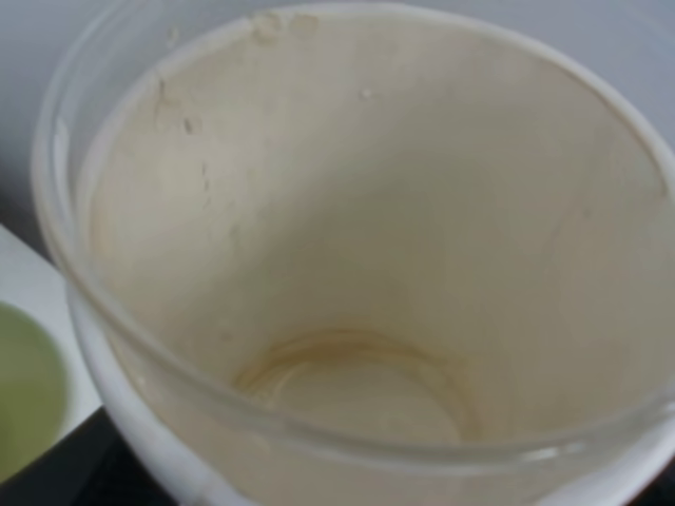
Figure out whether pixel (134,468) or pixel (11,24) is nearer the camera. Should be pixel (134,468).
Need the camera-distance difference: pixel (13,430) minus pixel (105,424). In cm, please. Pixel (13,430) is 21.1 cm farther back.
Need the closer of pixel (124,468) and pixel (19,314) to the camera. Should be pixel (124,468).
